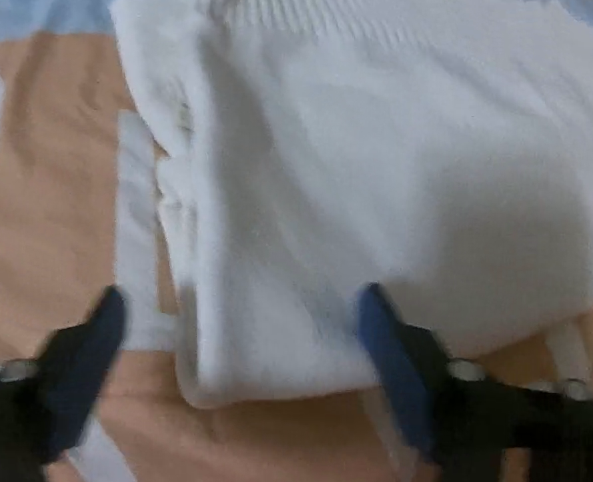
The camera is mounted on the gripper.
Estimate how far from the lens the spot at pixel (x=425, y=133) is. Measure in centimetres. The depth is 18.3 cm.
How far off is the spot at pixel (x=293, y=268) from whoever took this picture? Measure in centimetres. Around 13.5 cm.
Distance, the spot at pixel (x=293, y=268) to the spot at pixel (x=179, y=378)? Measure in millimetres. It's about 54 mm.
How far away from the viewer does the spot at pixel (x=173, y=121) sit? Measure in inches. 6.3 in or so.
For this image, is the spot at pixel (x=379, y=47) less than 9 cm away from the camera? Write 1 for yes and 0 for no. 0
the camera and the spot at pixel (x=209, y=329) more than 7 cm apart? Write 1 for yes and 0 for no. 1
